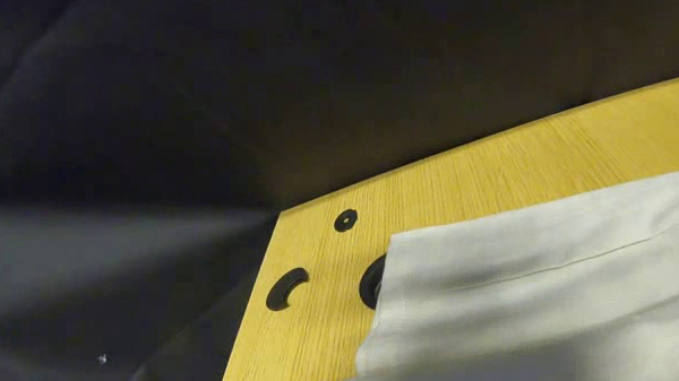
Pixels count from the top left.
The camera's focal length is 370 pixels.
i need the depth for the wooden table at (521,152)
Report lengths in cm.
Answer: 27.2 centimetres.
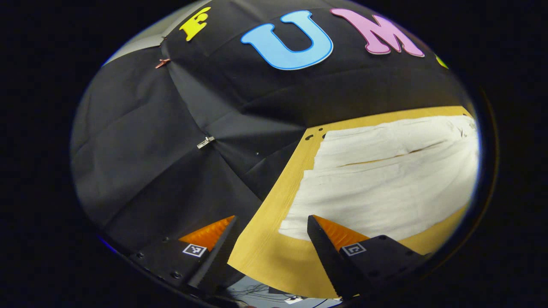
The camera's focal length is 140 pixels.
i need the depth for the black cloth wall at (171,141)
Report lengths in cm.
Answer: 57.0 centimetres.
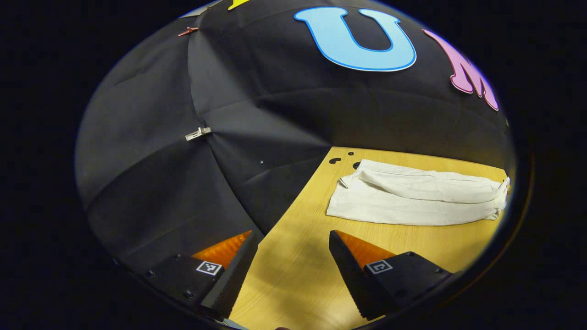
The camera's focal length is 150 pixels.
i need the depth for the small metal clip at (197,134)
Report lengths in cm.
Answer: 47.2 centimetres.
